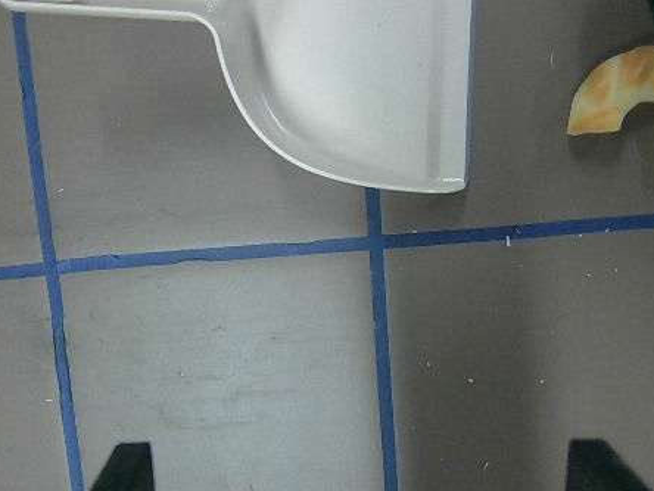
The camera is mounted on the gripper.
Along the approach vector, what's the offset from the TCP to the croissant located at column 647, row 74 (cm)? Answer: Approximately 30.7 centimetres.
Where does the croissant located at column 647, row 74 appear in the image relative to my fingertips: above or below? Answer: Above.
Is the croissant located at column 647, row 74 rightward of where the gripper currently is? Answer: Yes.
